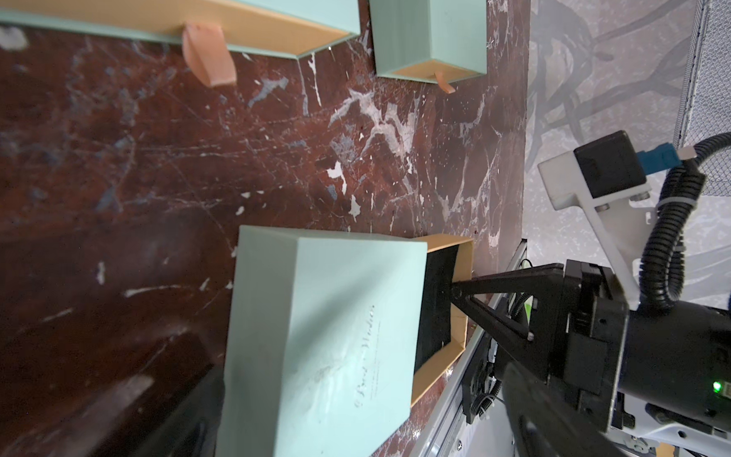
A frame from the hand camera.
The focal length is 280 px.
Q1. From the camera, how far is the spot at pixel (353, 138) in centimetres? Use a full sentence.
A1. The spot at pixel (353, 138) lies at roughly 15.3cm from the camera.

Q2. From this vantage point, how far off is the spot at pixel (468, 14) in centimetres? Use a full sentence.
A2. The spot at pixel (468, 14) has a depth from the camera of 16.9cm.

Q3. Is distance camera to the spot at pixel (228, 356) smaller than 6cm? Answer yes or no.
A3. No.

Q4. How far is the spot at pixel (636, 33) from me, looking through this camera in centimetres? Use a full sentence.
A4. The distance between the lens and the spot at pixel (636, 33) is 45.2cm.

Q5. Give me the range from the camera to the spot at pixel (557, 314). Give it in centimetres. Use a full sentence.
A5. In camera coordinates, the spot at pixel (557, 314) has a depth of 17.5cm.

Q6. Which of these is closer to the viewer: the spot at pixel (134, 225) or the spot at pixel (668, 162)? Use a full sentence.
A6. Depth-wise, of the spot at pixel (134, 225) and the spot at pixel (668, 162), the nearer is the spot at pixel (134, 225).

